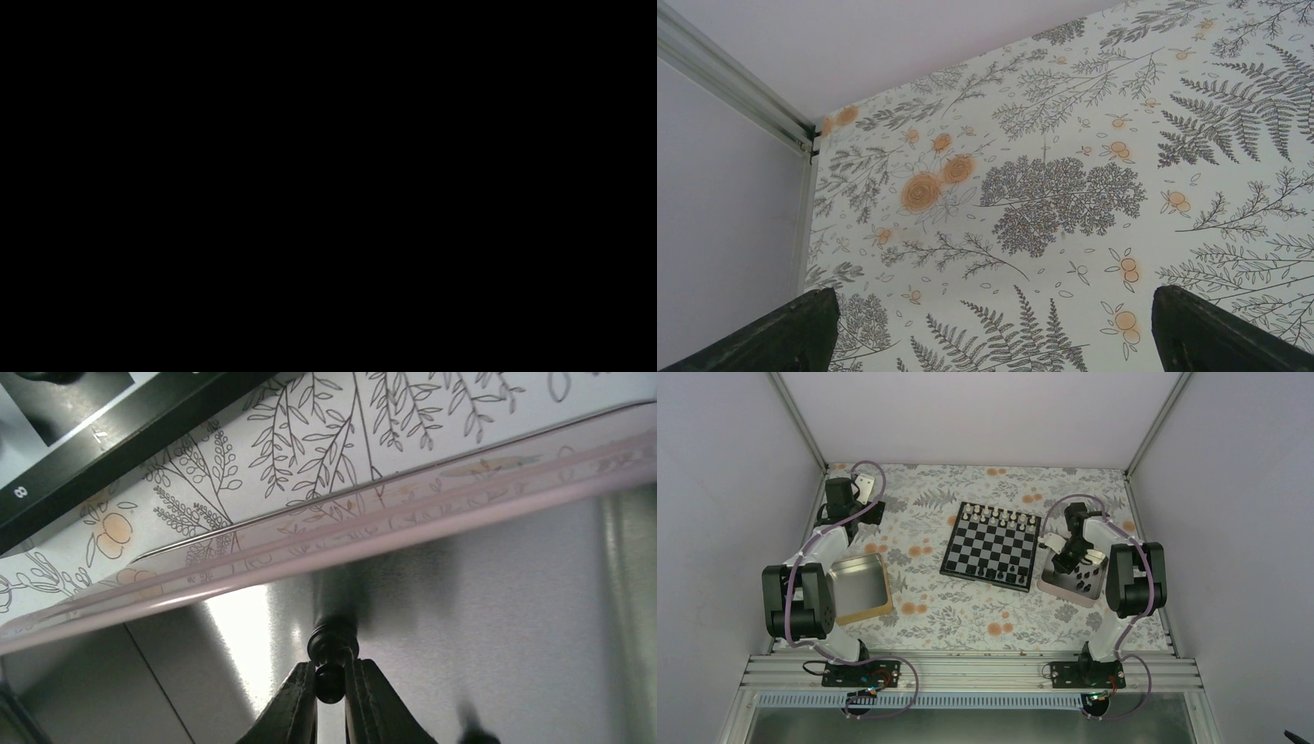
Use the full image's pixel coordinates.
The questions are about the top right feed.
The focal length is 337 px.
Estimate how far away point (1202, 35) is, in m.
0.297
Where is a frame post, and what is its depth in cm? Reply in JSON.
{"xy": [804, 135], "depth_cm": 42.6}
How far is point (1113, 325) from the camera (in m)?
0.216
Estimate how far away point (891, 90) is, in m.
0.391
